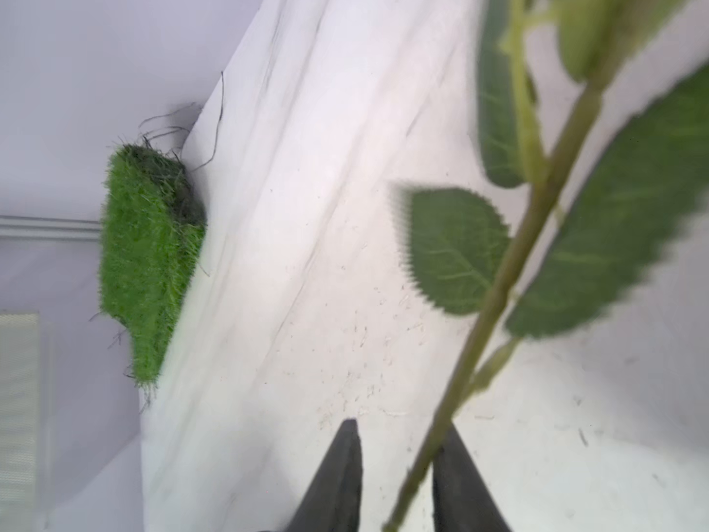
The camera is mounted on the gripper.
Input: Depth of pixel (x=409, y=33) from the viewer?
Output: Roughly 16.1 cm.
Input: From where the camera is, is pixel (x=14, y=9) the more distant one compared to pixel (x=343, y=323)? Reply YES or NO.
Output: YES.
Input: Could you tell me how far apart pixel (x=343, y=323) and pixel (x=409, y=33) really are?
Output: Roughly 15.5 cm.
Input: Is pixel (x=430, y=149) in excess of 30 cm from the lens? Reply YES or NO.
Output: NO.
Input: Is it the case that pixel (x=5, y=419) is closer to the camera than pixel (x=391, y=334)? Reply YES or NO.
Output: NO.
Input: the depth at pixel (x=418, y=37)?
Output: Roughly 15.7 cm.
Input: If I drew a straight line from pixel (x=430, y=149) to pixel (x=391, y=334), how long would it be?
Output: Roughly 9.0 cm.
